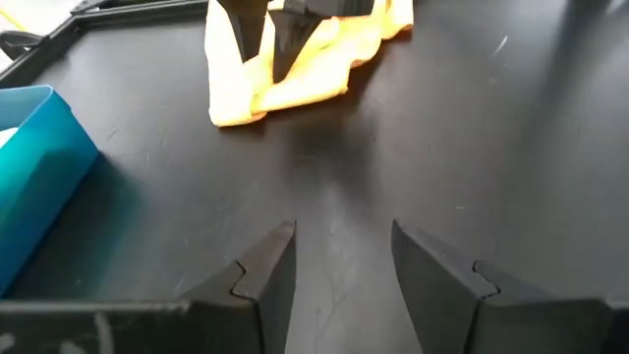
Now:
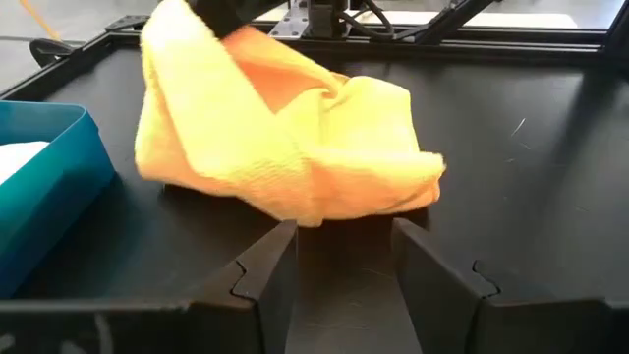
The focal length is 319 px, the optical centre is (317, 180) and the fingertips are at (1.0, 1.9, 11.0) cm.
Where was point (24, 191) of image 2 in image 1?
[4, 175]
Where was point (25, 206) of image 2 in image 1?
[8, 191]
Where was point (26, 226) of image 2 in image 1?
[14, 210]
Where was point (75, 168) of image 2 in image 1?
[54, 149]
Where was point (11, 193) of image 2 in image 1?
out of view
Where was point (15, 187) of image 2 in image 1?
out of view
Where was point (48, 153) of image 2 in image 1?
[21, 137]
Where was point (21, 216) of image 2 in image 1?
[7, 201]
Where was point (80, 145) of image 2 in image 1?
[54, 125]
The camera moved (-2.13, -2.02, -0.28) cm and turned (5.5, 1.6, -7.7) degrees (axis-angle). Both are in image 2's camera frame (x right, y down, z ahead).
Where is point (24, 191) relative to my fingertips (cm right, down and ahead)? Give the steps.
Match in image 1: (4, 175)
Lens distortion: small
Corrected for the turn = (4, 175) rotated by (-5.5, -1.6, 7.7) degrees = (-11, 162)
Shift in x = -11 - 24 = -35 px
Pixels from centre = -11 - 317 = -328 px
Depth = (focal length · move right - pixels from centre · move ahead) / shift = (319 · (-2.13) - (-328) · (-0.28)) / (-35) = (-679.47 - 91.84) / (-35) = -771.31 / (-35) = 22.0 cm
Right of the camera ≈ -20.5 cm
Down from the camera ≈ 0.8 cm
From the fingertips = (right, down, depth) - fingertips = (-20.5, 0.8, 22.0) - (1.0, 1.9, 11.0) = (-21.5, -1.1, 11.0) cm
Would closing now pinch that exact spot? no
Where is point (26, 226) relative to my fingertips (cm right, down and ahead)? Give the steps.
Match in image 1: (14, 210)
Lens distortion: small
Corrected for the turn = (14, 210) rotated by (-5.5, -1.6, 7.7) degrees = (-9, 199)
Shift in x = -9 - 26 = -35 px
Pixels from centre = -9 - 317 = -326 px
Depth = (focal length · move right - pixels from centre · move ahead) / shift = (319 · (-2.13) - (-326) · (-0.28)) / (-35) = (-679.47 - 91.28) / (-35) = -770.75 / (-35) = 22.0 cm
Right of the camera ≈ -20.3 cm
Down from the camera ≈ 3.3 cm
From the fingertips = (right, down, depth) - fingertips = (-20.3, 3.3, 22.0) - (1.0, 1.9, 11.0) = (-21.3, 1.4, 11.0) cm
Would closing now pinch that exact spot? no
